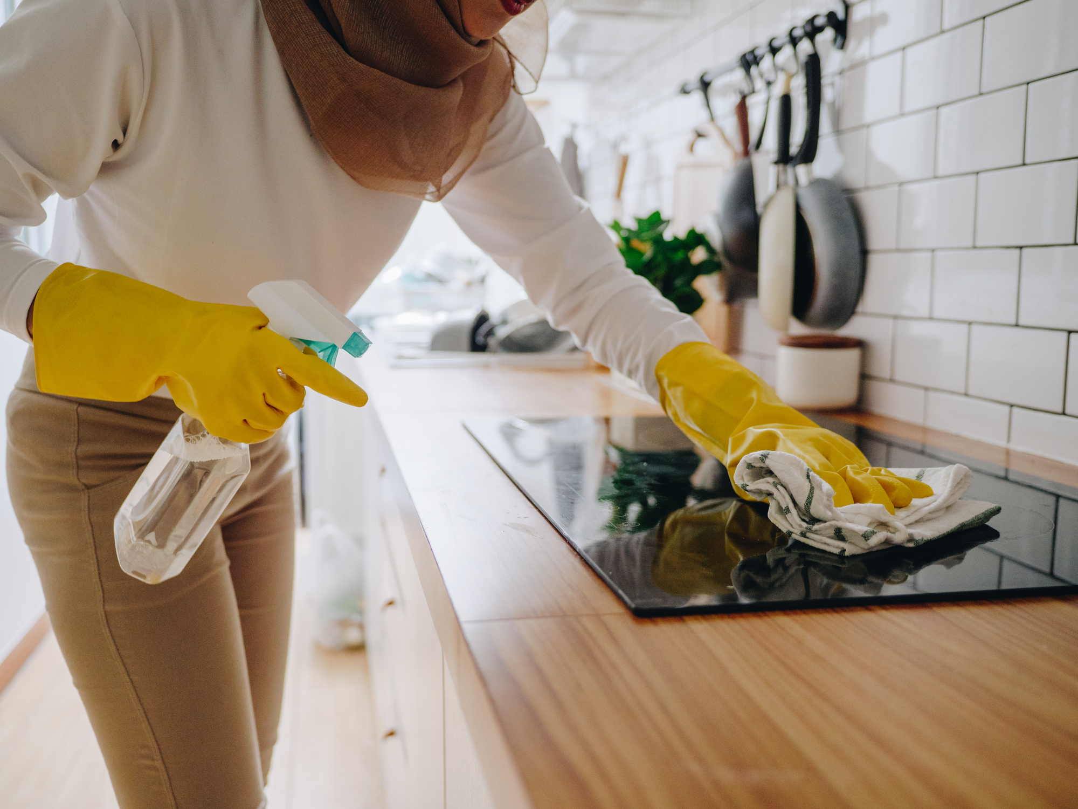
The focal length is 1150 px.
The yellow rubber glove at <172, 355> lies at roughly 87.3 cm from the camera.
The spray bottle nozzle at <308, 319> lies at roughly 86.3 cm from the camera.
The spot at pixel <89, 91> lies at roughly 88.8 cm from the camera.
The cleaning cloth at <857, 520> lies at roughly 88.9 cm from the camera.
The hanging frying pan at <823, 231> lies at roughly 153.2 cm from the camera.
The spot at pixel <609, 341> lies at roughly 123.7 cm from the camera.
